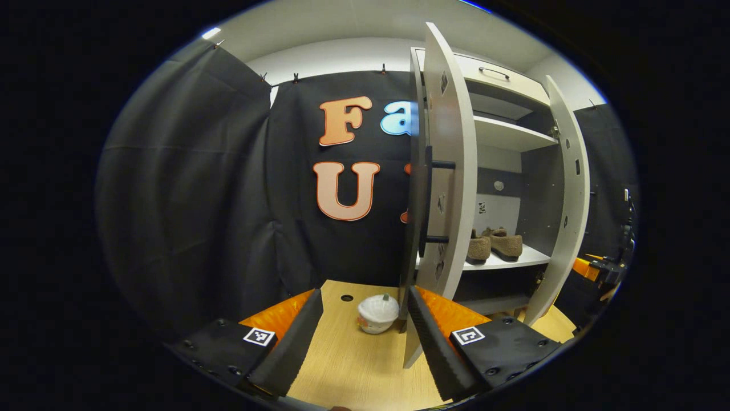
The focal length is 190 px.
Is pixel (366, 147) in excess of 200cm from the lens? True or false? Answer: false
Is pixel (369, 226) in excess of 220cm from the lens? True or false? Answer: false
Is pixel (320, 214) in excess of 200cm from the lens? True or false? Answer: false
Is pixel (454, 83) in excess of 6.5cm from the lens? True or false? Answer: true
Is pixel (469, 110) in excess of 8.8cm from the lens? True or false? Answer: true
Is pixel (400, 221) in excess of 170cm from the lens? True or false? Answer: false
